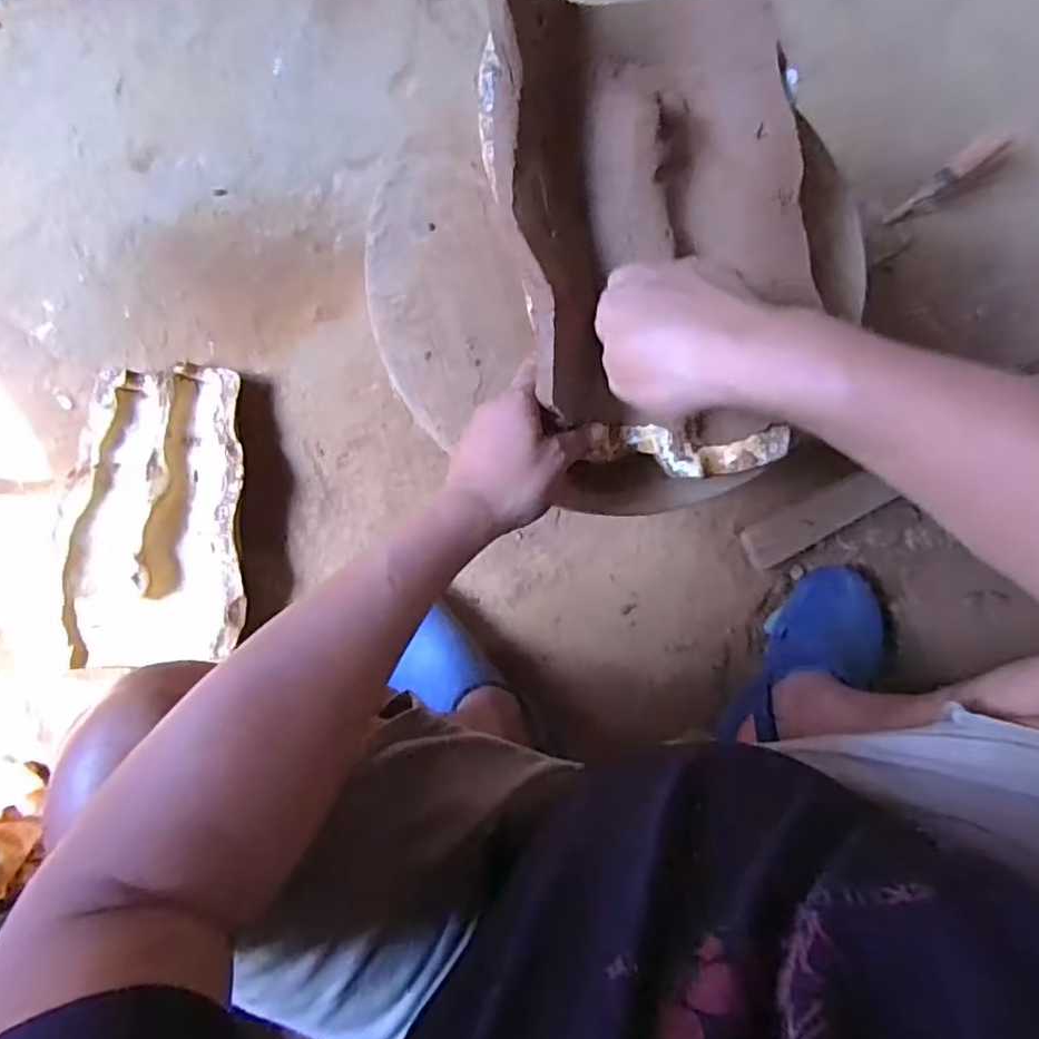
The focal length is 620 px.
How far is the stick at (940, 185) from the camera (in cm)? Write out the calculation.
Endpoints: (881, 225), (1011, 136)
Real size ~ 19.8 cm
Size in the image = sqrt((1011 - 881)**2 + (225 - 136)**2) = 158 px
Depth = focal length * real size / size in the image = 620 * 19.8 / 158 = 77.7 cm
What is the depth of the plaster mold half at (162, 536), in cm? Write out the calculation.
Endpoints: (131, 370), (137, 667)
Real size ~ 35.4 cm
Size in the image = sqrt((137 - 131)**2 + (667 - 370)**2) = 297 px
Depth = focal length * real size / size in the image = 620 * 35.4 / 297 = 73.9 cm
